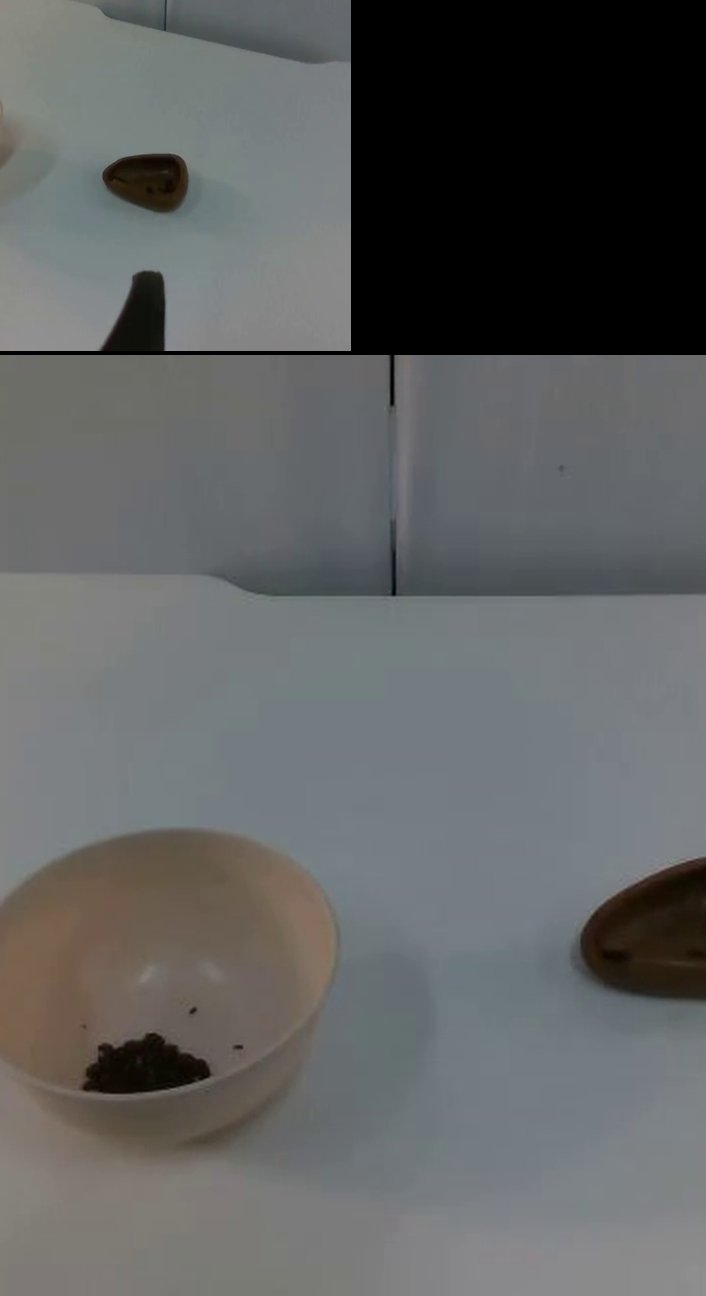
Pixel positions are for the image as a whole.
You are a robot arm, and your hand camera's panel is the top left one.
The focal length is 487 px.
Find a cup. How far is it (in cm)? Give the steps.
Position in the image: (147, 179)
Opposite edges: (104, 183), (187, 183)
Span in pixels = 187 - 104 = 83 px
Actual span: about 9.2 cm
Distance from the camera = focal length * actual span / span in pixels = 487 * 9.2 / 83 = 54.0 cm
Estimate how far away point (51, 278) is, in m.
0.473
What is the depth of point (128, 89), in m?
0.693
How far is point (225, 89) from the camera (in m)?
0.690
